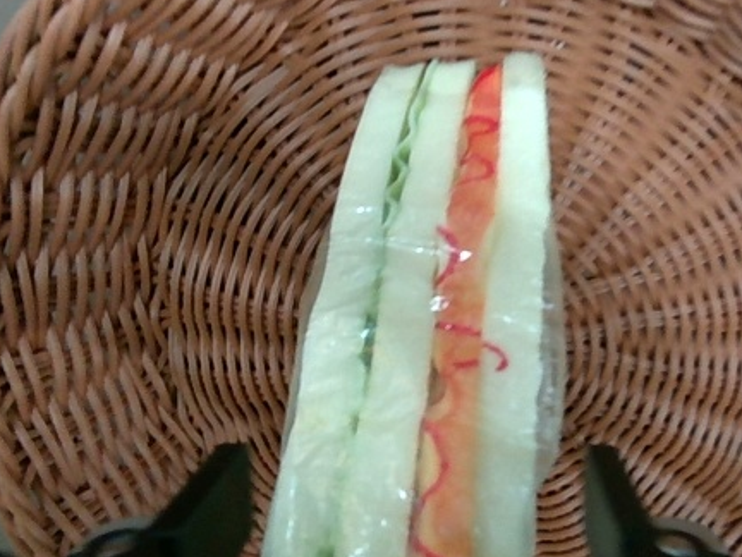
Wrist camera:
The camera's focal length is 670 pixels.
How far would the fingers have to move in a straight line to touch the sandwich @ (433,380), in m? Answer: 0.043
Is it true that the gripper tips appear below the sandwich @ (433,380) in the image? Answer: yes
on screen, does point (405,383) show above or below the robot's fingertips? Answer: above
